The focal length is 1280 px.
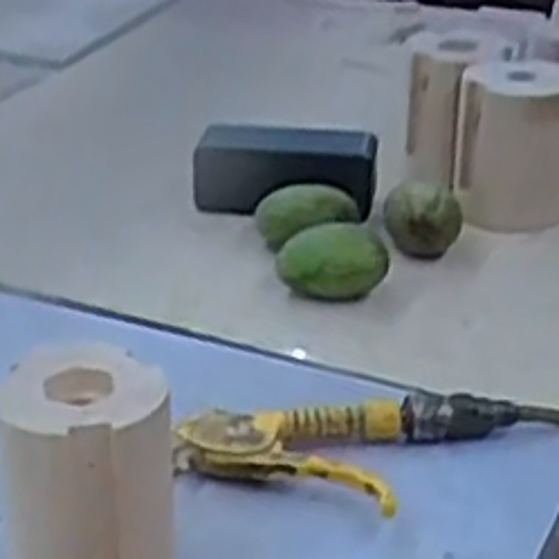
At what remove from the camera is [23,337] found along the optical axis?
2.567 feet

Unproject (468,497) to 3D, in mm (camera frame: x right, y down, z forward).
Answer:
(93, 108, 642)

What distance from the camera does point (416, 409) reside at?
2.208 feet

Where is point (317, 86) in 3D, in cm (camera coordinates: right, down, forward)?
(3.7, -19.3, 130.8)

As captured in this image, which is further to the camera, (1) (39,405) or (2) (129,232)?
(2) (129,232)

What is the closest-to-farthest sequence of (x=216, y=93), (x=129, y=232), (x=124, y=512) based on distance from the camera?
(x=124, y=512)
(x=129, y=232)
(x=216, y=93)

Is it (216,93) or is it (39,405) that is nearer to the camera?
(39,405)

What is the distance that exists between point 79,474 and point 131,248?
0.385 metres

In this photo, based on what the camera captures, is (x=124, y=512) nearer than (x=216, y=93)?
Yes

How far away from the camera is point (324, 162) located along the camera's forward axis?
2.910 feet

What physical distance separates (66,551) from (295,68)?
0.848 m

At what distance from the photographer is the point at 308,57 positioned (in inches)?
50.97

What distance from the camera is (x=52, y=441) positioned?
0.515 meters

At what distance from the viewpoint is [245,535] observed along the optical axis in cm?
60.4

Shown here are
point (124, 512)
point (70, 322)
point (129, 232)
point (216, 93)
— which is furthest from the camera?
point (216, 93)

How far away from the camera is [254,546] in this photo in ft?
1.960

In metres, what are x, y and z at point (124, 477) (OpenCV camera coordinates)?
(-0.065, 0.083, 0.528)

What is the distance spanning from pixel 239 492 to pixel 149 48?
2.561 feet

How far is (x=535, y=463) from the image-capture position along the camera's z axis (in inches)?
26.42

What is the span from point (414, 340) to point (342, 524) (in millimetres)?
187

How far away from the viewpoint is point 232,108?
4.400 ft

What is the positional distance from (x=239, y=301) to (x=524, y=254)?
0.192 metres

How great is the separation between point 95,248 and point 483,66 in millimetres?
296
